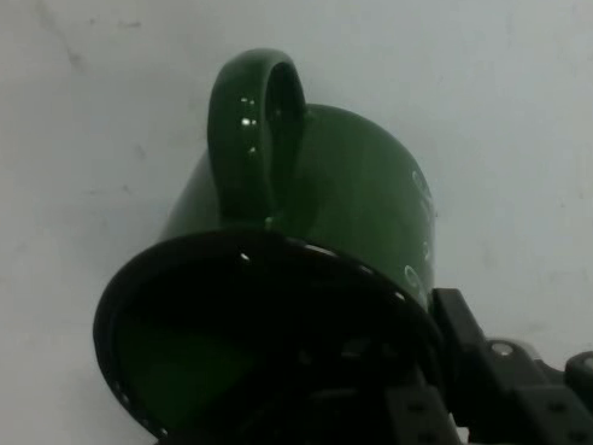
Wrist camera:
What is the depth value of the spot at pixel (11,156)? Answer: 263mm.
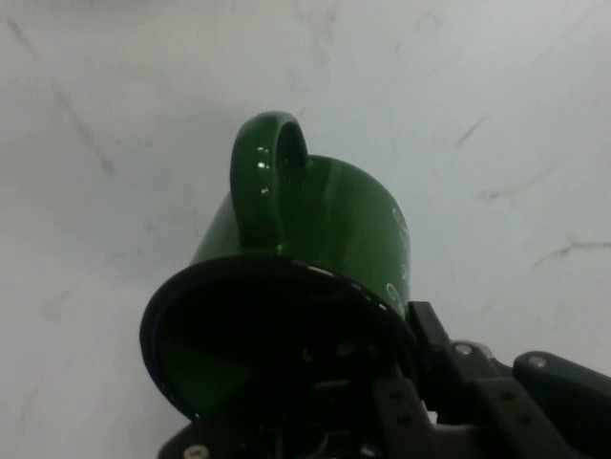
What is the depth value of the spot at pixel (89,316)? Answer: 308mm.
